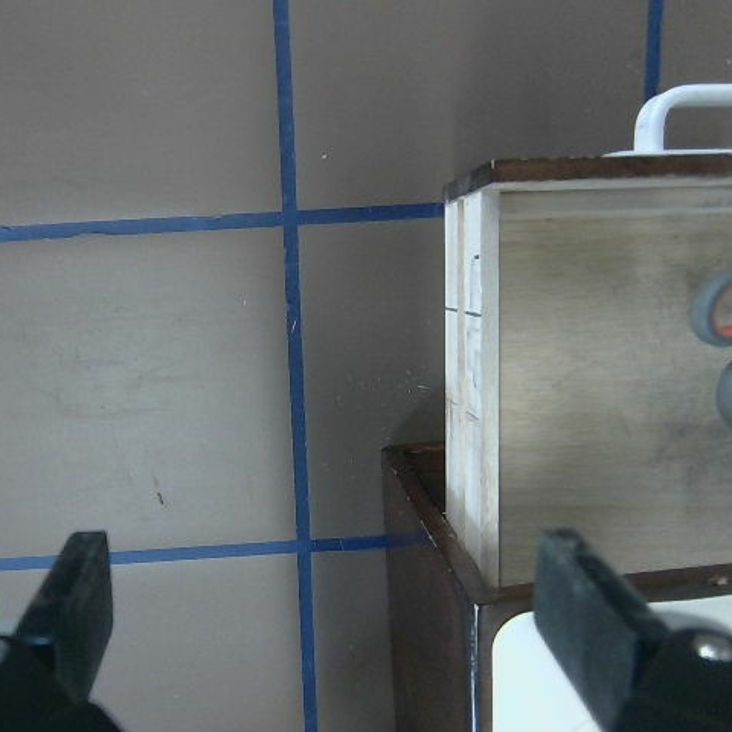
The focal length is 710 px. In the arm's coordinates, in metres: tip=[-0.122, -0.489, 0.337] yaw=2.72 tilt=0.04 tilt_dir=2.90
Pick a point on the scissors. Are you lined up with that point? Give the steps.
Scissors: pixel (711, 328)
Where the gripper would land: (280, 324)
Offset right in the picture: about 0.222 m
Offset up in the picture: about 0.010 m
Picture right, in the arm's axes = (cos(yaw), sin(yaw)) = (cos(2.72), sin(2.72)) = (-0.912, 0.409)
Picture up, in the arm's axes = (-sin(yaw), cos(yaw)) = (-0.409, -0.912)
Move = offset right * picture right + offset up * picture up = 0.222 * (-0.912, 0.409) + 0.010 * (-0.409, -0.912) = (-0.207, 0.082) m
Goal = tip + move = (-0.122, -0.489) + (-0.207, 0.082) = (-0.329, -0.407) m
Length of the move = sqrt((-0.207)^2 + 0.082^2) = 0.223 m
Lined up (within 0.02 m)? 0.223 >= 0.02, so no
